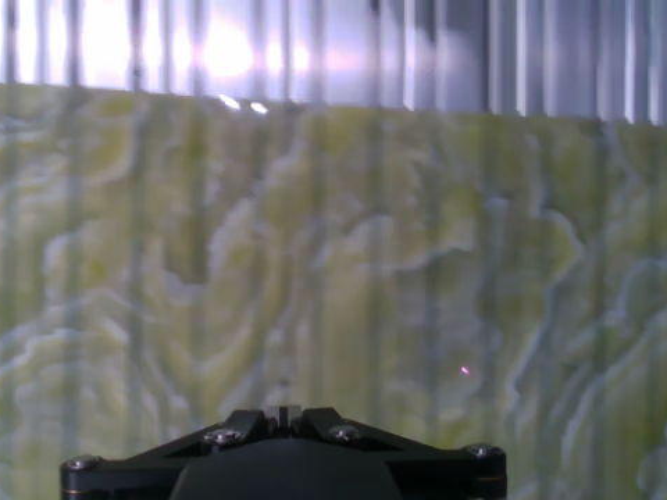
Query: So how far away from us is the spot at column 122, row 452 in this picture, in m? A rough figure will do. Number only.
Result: 0.41
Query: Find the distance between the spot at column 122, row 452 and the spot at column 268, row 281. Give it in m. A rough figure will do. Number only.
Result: 0.15
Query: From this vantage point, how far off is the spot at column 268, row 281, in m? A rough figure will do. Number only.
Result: 0.42
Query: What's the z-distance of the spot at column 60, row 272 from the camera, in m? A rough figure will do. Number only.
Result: 0.40
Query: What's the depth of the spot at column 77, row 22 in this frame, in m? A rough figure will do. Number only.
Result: 0.41
